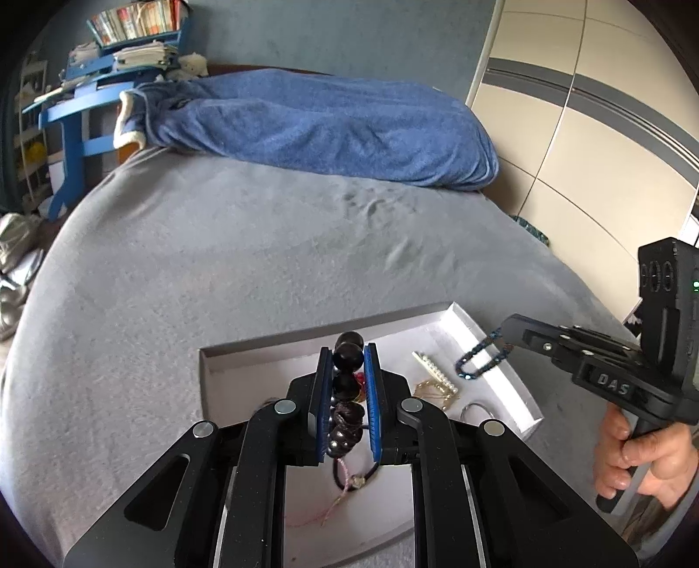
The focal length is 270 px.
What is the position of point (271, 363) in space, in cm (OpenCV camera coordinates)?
(-7.4, 7.0, 24.1)

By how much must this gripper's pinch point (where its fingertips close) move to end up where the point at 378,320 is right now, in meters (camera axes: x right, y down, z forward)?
(0.030, -0.002, 0.146)

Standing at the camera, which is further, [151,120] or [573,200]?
[573,200]

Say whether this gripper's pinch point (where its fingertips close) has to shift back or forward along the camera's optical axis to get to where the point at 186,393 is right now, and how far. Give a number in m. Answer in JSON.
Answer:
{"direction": "forward", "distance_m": 0.062}

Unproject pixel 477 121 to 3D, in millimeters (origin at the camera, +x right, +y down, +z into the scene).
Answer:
(540, -705, 883)

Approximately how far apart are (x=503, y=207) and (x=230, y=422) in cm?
178.0

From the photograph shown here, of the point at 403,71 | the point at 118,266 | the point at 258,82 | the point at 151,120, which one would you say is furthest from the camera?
the point at 403,71

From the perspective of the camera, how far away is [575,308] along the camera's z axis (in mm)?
479

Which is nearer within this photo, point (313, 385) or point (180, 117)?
point (313, 385)

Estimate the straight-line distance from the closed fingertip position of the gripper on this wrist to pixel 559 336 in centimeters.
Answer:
13.5

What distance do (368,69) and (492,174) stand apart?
1.050 meters

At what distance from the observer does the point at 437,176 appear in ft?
2.773

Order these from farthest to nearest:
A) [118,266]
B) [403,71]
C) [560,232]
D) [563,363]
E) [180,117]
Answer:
[403,71]
[560,232]
[180,117]
[118,266]
[563,363]

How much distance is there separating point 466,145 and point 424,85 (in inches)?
18.24

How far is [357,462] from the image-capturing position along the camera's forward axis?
187 mm

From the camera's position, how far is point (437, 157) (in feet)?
2.707

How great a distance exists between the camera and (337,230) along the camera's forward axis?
1.526 feet

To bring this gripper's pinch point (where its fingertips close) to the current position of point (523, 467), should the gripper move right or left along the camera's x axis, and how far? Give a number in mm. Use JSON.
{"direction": "right", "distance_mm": 48}

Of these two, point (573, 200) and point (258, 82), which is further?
point (573, 200)

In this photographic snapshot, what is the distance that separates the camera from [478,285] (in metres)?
0.448

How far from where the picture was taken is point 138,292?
0.827 feet

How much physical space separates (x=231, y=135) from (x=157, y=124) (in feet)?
0.823

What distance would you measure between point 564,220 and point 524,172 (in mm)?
400

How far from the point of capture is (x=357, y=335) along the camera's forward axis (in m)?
0.128

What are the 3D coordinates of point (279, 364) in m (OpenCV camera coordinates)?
(-0.066, 0.071, 0.242)

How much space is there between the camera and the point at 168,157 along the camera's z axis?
56.6 cm

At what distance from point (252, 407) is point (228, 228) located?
0.301 m
